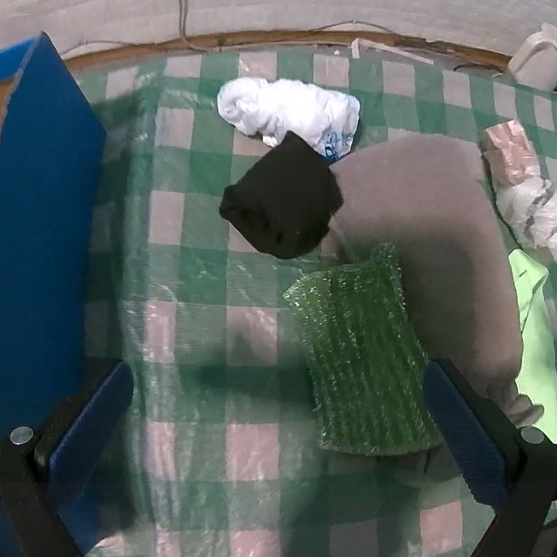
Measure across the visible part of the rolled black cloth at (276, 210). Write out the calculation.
Physical span ≈ 6.7 cm
Edges: (248, 241), (326, 159)
Span in the image = √((326 − 248)² + (241 − 159)²) = 113 px
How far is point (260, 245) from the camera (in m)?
0.21
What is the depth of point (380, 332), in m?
0.17
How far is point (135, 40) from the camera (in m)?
0.71
